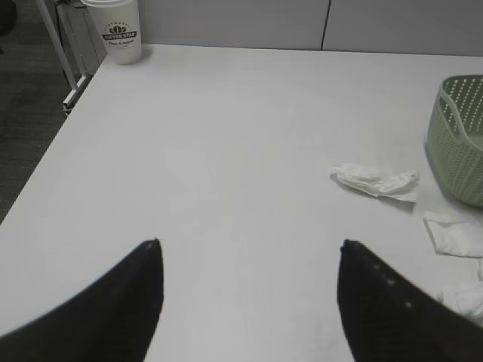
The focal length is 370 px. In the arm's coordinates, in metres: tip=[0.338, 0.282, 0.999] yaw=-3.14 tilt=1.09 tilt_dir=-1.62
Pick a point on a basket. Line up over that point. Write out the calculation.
Basket: pixel (465, 137)
Going straight down, the gripper lands: below the picture
Offset right in the picture ~ 0.249 m
Offset up in the picture ~ 0.243 m
Picture right, in the arm's axes = (cos(yaw), sin(yaw)) = (cos(-3.14), sin(-3.14)) = (-1.000, -0.002)
Picture up, in the arm's axes = (-sin(yaw), cos(yaw)) = (0.002, -1.000)
Move = offset right * picture right + offset up * picture up = 0.249 * (-1.000, -0.002) + 0.243 * (0.002, -1.000) = (-0.249, -0.243) m
Target = tip + move = (0.338, 0.282) + (-0.249, -0.243) = (0.089, 0.039) m
Distance to move = sqrt((-0.249)**2 + (-0.243)**2) = 0.348 m
Already lined up (within 0.02 m)? 0.348 >= 0.02, so no
